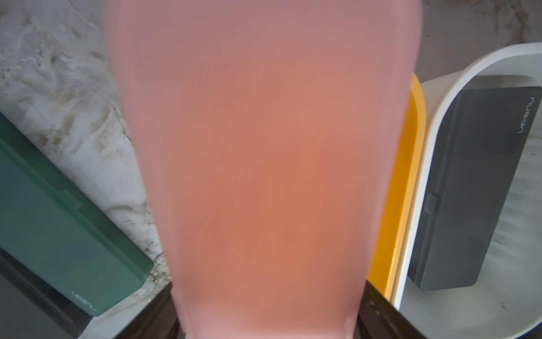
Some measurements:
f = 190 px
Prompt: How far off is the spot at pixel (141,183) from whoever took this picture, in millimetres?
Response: Around 184 millimetres.

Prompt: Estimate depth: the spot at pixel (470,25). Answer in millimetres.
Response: Around 163 millimetres.

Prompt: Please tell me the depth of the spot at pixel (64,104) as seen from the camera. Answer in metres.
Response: Around 0.159 metres.

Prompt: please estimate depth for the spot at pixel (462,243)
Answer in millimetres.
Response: Around 194 millimetres.

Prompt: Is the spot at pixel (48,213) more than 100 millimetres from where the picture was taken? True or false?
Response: True.

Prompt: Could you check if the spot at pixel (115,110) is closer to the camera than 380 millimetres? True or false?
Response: True.

